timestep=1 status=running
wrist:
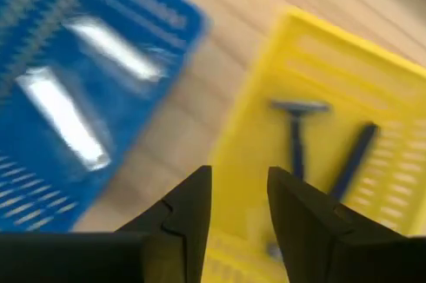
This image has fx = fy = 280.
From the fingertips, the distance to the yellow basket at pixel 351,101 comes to 125mm.
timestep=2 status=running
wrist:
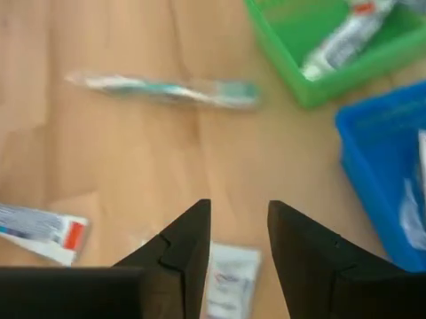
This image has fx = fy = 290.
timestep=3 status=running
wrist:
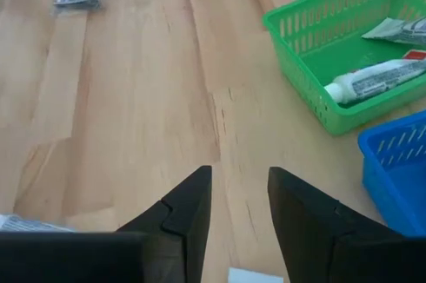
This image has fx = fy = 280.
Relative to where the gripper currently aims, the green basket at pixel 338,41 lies 106mm to the right and 39mm up.
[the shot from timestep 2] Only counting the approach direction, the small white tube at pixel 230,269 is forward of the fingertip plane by 55mm.
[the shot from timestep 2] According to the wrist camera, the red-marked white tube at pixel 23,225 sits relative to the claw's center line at 67mm down.
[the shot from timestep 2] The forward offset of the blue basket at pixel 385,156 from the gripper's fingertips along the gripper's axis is 100mm.
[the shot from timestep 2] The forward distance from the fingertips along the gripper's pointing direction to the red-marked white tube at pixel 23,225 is 90mm.
